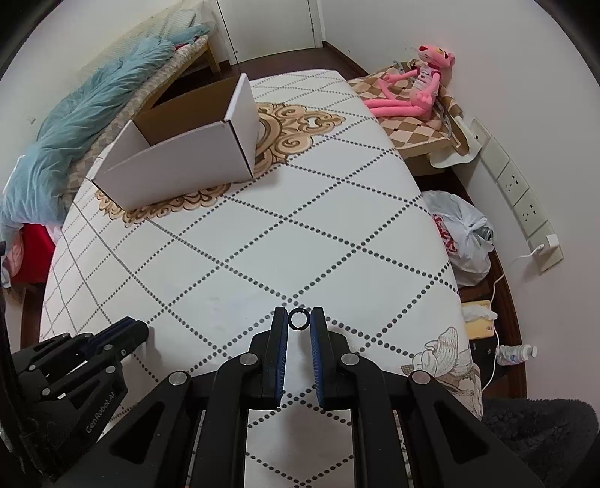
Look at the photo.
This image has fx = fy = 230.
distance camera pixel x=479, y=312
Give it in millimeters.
422 mm

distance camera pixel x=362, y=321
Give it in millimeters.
145 mm

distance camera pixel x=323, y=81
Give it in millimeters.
301 mm

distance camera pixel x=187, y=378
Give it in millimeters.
65 mm

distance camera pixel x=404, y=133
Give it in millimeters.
537 mm

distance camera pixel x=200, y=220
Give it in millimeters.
203 mm

